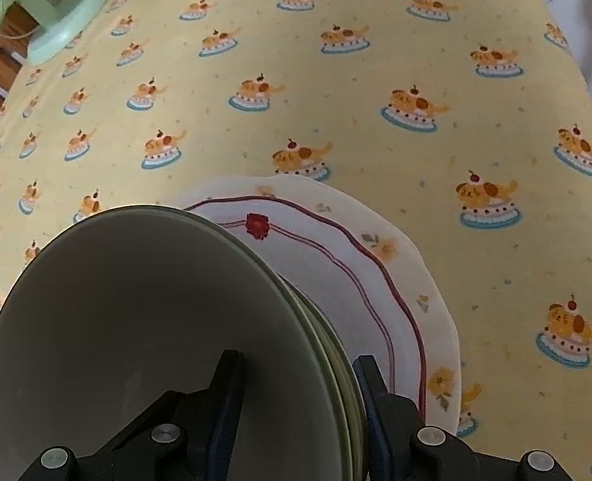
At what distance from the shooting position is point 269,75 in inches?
10.39

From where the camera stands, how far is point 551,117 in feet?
0.639

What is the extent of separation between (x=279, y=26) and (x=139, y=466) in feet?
1.047

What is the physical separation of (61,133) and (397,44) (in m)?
0.336

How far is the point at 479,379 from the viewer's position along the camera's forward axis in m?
0.164

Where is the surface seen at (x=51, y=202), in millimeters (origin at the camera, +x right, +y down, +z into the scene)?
(-232, -41, 298)

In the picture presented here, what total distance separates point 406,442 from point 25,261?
358 mm

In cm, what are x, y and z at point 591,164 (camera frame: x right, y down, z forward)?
(18.7, -5.3, 17.8)

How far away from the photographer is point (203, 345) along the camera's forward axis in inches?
4.59

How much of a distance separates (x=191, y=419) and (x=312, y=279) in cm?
9.0

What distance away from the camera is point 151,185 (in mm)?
261

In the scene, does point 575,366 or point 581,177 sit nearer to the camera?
point 575,366

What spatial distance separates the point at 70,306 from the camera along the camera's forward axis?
110 millimetres

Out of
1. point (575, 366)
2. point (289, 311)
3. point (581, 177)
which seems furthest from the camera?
point (581, 177)

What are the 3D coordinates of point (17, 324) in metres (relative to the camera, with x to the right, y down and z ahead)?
(-0.096, 0.027, 0.100)

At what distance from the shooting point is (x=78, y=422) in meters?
0.111

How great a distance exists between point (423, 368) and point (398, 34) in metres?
0.239

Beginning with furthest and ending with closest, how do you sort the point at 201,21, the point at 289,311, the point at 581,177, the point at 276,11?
the point at 201,21 > the point at 276,11 > the point at 581,177 > the point at 289,311

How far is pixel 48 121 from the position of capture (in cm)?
34.9

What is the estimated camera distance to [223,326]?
0.111 metres

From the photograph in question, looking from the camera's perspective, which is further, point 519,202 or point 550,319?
point 519,202

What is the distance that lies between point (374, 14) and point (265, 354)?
0.915 feet

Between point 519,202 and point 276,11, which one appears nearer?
point 519,202
